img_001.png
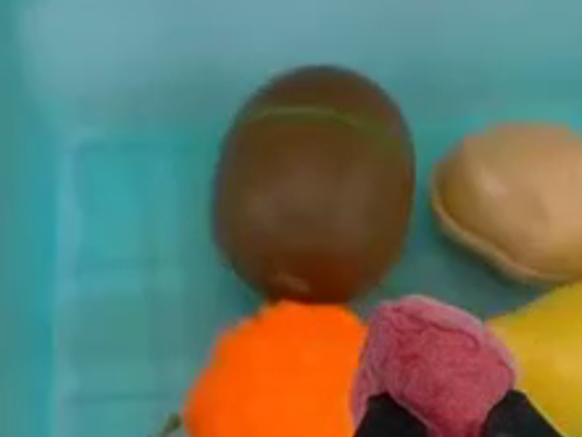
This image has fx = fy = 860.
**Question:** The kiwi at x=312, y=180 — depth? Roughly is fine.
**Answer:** 20 centimeters

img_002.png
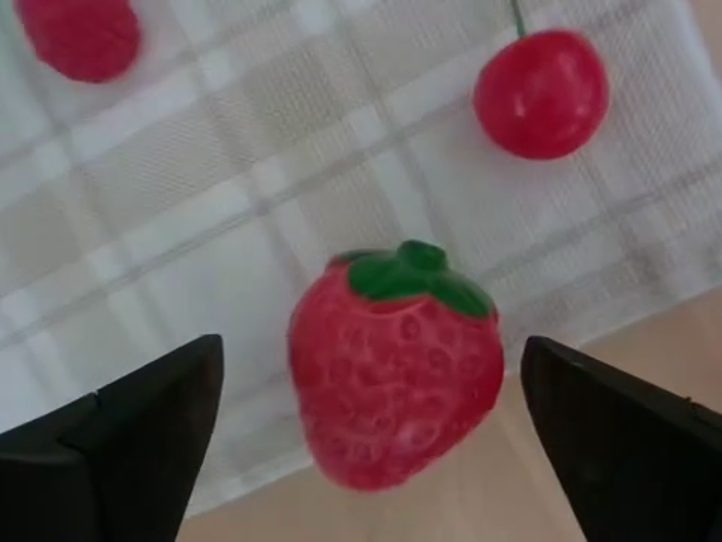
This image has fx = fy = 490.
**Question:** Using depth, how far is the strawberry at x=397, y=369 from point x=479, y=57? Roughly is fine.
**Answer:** 7 centimeters

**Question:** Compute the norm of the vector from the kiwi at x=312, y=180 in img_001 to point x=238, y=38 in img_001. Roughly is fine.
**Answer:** 6 centimeters

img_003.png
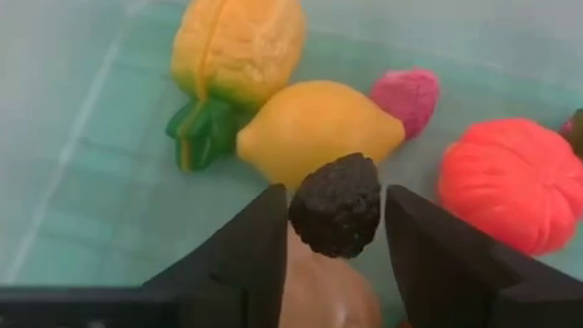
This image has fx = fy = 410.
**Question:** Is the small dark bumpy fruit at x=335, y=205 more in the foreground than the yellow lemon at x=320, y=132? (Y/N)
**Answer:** Y

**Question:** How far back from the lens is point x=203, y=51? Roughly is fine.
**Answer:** 15 centimeters

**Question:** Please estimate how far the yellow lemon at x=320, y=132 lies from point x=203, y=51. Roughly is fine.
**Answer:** 5 centimeters

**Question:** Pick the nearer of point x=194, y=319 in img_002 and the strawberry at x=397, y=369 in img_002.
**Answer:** the strawberry at x=397, y=369 in img_002

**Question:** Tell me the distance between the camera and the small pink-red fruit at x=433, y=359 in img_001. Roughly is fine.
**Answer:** 10 centimeters

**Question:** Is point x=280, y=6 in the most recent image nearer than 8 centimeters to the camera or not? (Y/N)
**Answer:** N

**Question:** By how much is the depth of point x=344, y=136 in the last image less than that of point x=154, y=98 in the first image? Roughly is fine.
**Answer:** 11 centimeters

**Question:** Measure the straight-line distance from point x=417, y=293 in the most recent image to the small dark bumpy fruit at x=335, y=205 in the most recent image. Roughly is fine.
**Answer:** 3 centimeters

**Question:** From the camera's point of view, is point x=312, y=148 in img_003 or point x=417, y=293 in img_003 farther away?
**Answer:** point x=312, y=148 in img_003

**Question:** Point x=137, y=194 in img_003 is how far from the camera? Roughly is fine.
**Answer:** 17 centimeters

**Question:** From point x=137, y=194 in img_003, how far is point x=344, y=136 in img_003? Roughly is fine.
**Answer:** 9 centimeters

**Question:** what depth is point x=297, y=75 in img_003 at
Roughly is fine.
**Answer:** 19 centimeters

